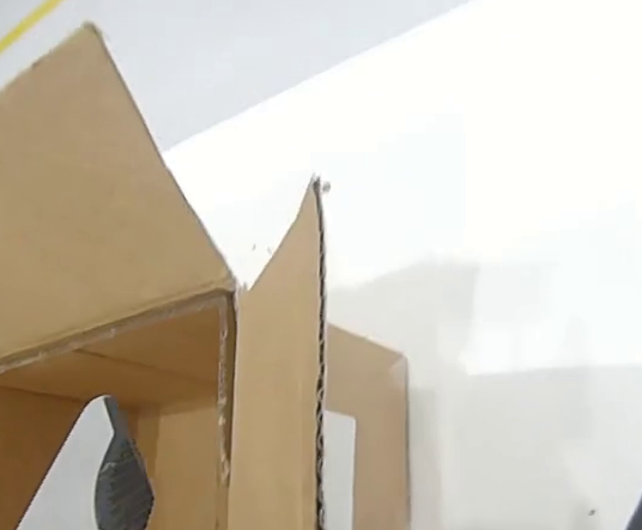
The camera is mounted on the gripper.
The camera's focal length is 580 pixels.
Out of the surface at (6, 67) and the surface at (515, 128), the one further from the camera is the surface at (6, 67).
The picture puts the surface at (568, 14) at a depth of 406 millimetres.
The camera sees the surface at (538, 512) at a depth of 303 millimetres.
